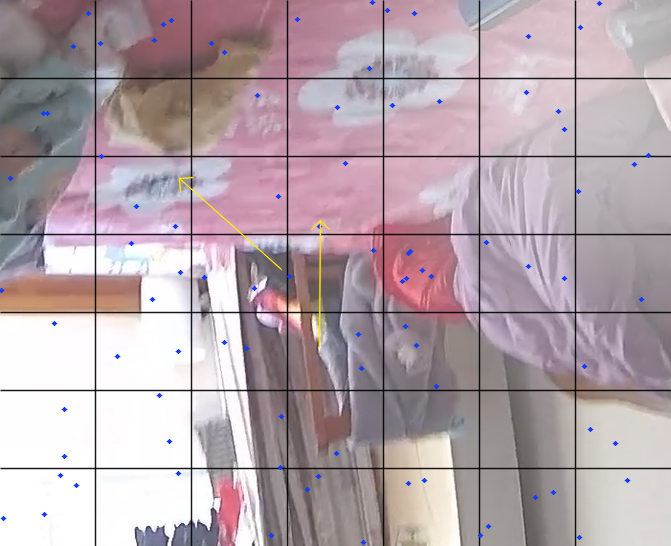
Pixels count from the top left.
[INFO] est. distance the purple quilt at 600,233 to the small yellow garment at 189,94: 0.65m
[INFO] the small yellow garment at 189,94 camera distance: 0.77m
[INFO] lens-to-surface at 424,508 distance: 2.27m
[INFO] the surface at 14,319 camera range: 3.40m
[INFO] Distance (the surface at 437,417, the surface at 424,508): 0.62m
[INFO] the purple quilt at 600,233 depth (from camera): 1.04m
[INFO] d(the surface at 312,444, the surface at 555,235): 1.64m
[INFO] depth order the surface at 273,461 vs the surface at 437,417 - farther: the surface at 273,461
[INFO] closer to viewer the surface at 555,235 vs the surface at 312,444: the surface at 555,235
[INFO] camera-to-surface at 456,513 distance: 2.13m
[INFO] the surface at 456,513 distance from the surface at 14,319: 2.44m
